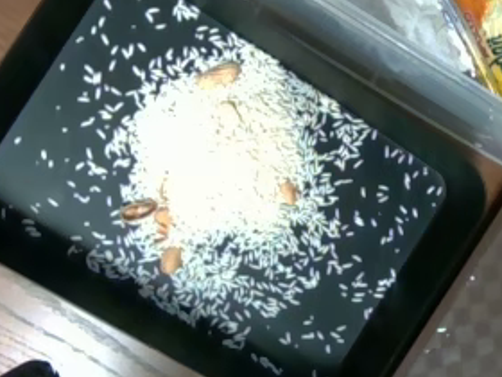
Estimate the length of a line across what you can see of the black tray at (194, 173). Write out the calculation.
Real span ≈ 29.6 cm
Endpoints: (8, 56), (425, 318)
Span in the image = √((425 − 8)² + (318 − 56)²) = 492 px
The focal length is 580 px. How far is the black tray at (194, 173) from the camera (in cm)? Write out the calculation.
Depth = focal length × real span ÷ span in the image = 580 × 29.6 ÷ 492 = 34.9 cm
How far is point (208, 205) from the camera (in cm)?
35.7
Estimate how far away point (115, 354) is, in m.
0.36
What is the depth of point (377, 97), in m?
0.37
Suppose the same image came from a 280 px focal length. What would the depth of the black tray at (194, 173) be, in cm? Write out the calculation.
Depth = focal length × real span ÷ span in the image = 280 × 29.6 ÷ 492 = 16.8 cm
